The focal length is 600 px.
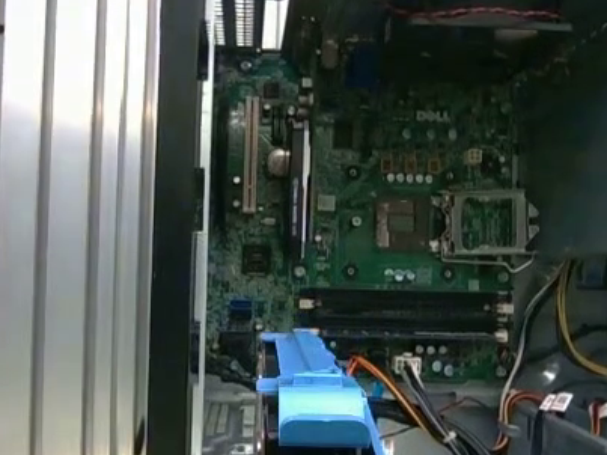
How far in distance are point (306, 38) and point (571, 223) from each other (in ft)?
0.71

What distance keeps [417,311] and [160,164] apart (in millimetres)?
240

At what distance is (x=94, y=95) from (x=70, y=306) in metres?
0.17

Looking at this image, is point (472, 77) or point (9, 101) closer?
point (472, 77)

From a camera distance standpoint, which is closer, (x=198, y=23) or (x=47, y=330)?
(x=198, y=23)

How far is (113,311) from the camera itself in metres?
0.45

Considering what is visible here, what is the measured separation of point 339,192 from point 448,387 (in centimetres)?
17.1

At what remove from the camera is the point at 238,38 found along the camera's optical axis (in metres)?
0.43

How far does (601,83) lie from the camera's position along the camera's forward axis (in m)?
0.37

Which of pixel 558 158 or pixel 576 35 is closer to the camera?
pixel 576 35

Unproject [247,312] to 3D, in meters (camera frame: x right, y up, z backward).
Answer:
(-0.041, -0.063, -0.438)

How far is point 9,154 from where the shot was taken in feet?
1.50

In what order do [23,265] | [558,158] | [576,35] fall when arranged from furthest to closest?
[23,265]
[558,158]
[576,35]

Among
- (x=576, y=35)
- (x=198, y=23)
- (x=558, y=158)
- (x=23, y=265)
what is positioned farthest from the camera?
(x=23, y=265)

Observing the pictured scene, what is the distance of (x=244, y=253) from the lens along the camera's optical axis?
44.7 centimetres

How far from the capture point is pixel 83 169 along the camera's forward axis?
18.15 inches

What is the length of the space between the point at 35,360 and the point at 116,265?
9.6 centimetres

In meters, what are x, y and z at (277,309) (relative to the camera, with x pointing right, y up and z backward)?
(-0.019, -0.062, -0.447)

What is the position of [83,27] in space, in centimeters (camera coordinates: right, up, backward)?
(-17.4, 15.8, -47.0)

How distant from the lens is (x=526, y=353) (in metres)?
0.46

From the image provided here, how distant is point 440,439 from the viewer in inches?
15.66

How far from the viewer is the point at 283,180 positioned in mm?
453

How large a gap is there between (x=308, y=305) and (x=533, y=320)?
176mm
